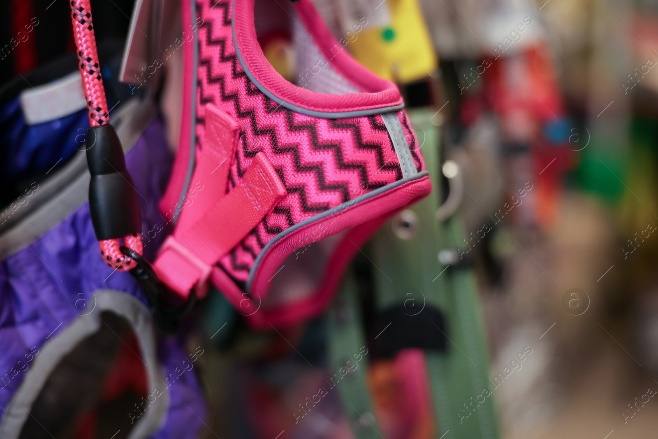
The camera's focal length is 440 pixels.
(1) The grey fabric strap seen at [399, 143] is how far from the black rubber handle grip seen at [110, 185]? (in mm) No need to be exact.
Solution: 154
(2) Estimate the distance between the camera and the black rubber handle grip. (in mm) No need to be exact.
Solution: 230
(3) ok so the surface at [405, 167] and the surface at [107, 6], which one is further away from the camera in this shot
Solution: surface at [107, 6]
